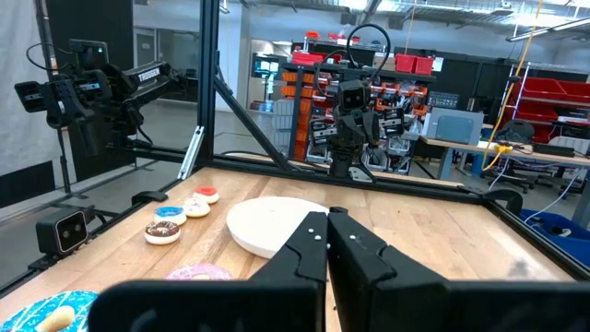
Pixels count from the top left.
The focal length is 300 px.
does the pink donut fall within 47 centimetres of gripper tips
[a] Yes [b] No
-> a
